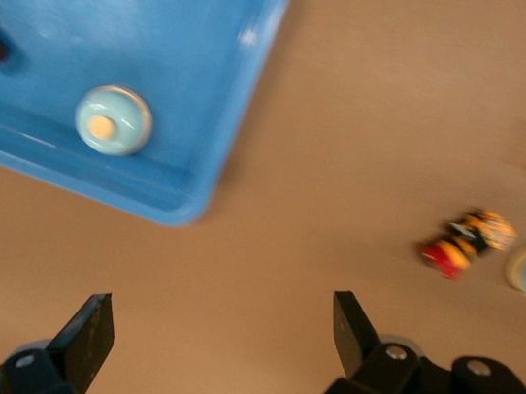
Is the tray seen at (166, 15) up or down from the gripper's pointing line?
Go up.

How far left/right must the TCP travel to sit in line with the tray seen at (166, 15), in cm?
Approximately 6.1 cm left.

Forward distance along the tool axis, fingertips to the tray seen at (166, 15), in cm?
About 19.8 cm.

